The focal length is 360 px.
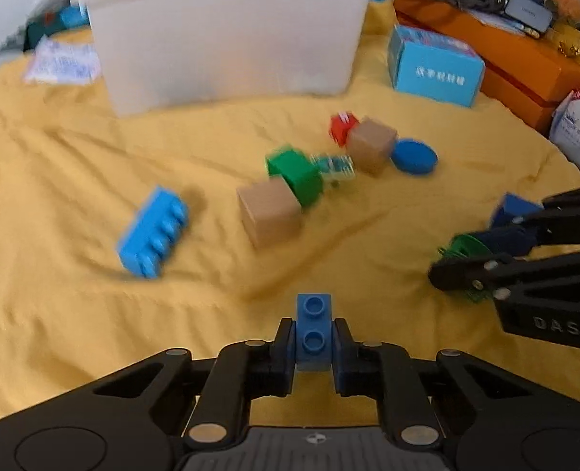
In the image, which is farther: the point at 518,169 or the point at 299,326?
the point at 518,169

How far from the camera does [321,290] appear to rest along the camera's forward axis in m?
0.192

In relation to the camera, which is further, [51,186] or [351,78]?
[351,78]

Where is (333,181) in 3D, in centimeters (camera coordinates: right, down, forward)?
(3.0, -3.7, 24.7)

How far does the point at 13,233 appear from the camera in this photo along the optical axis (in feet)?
0.653

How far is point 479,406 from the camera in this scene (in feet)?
0.197

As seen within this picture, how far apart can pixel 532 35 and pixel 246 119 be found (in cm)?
40.3

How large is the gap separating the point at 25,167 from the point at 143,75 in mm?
128

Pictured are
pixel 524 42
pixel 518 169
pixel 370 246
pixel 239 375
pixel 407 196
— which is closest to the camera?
pixel 239 375

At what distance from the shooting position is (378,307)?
18.7 centimetres

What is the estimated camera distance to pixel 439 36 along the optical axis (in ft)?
1.195

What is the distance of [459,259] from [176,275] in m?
0.152

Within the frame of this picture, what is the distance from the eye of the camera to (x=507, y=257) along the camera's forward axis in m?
0.146

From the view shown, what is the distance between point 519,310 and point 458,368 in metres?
0.062

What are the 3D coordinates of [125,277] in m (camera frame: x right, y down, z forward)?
(-0.094, 0.023, 0.188)

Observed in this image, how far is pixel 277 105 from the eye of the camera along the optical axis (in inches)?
12.43

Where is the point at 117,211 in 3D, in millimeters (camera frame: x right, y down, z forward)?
(-115, -17, 220)

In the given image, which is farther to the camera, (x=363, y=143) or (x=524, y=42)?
(x=524, y=42)

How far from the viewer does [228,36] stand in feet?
0.872

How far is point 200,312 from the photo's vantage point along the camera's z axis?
7.10 inches

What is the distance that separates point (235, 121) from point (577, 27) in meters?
0.489

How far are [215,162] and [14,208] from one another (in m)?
0.163

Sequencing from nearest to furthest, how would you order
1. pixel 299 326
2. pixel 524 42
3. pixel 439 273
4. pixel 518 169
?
1. pixel 299 326
2. pixel 439 273
3. pixel 518 169
4. pixel 524 42
